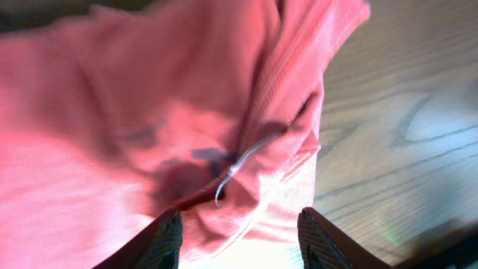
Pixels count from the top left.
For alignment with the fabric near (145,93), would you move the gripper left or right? left
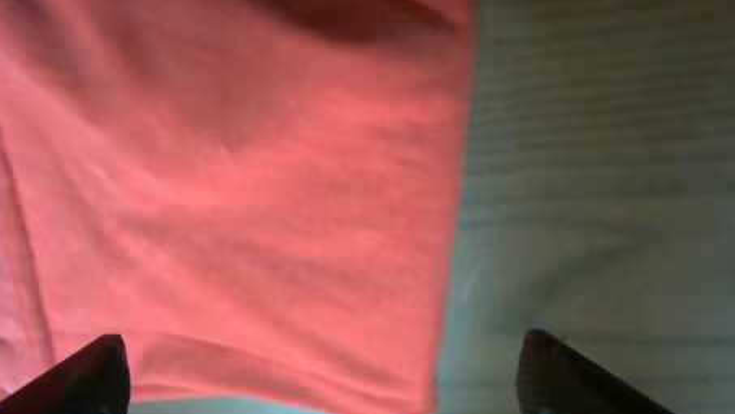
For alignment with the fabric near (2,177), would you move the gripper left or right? left
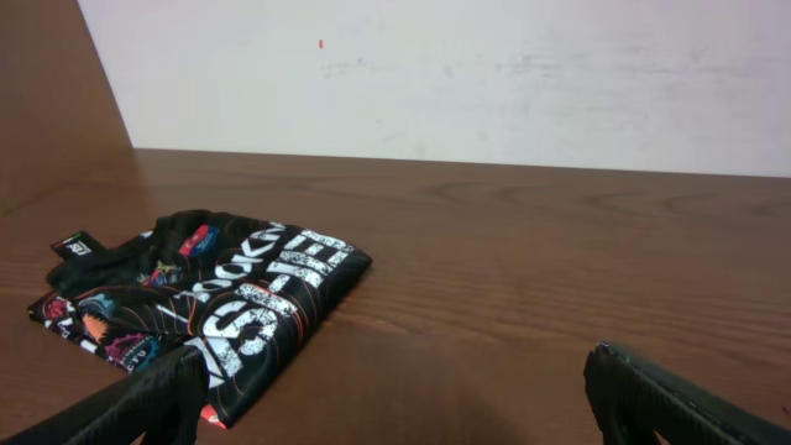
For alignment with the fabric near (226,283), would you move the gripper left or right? left
